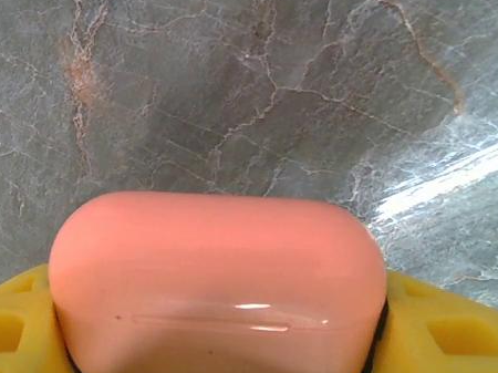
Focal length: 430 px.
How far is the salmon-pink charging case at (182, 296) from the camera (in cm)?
6.9
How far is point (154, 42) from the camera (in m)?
0.115
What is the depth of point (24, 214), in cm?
17.3
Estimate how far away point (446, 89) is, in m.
0.098
